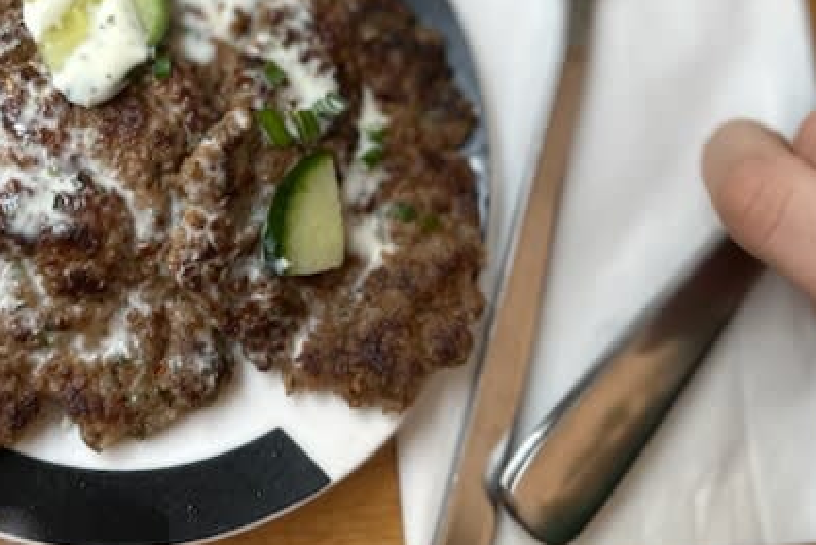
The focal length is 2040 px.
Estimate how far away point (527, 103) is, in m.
0.426
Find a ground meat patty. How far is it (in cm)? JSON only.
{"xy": [159, 186], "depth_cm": 38.0}
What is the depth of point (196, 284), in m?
0.374
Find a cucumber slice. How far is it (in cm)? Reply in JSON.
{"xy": [305, 219], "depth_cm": 38.2}
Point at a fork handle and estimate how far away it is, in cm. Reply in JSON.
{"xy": [508, 344], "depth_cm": 39.9}
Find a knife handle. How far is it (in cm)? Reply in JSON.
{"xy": [621, 402], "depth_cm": 39.7}
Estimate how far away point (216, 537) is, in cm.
36.8
